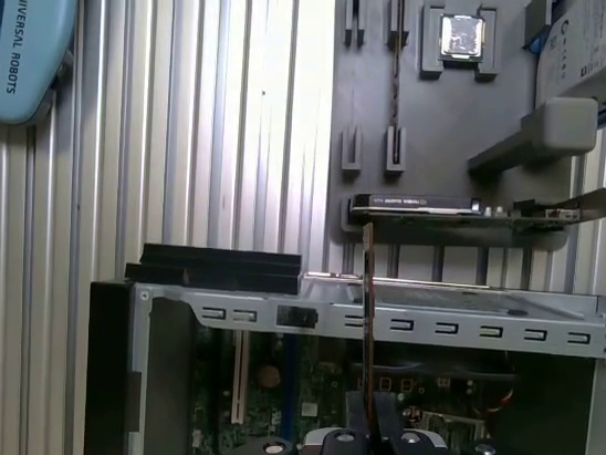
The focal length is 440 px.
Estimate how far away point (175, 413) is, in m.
0.342
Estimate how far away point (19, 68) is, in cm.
32.9
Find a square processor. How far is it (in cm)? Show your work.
Location: (462, 30)
Edge pixels: (440, 38), (482, 38)
Size in pixels = 482 - 440 = 42 px
Actual size: about 3.4 cm
Depth = focal length * actual size / size in pixels = 440 * 3.4 / 42 = 35.6 cm
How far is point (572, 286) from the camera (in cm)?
38.6
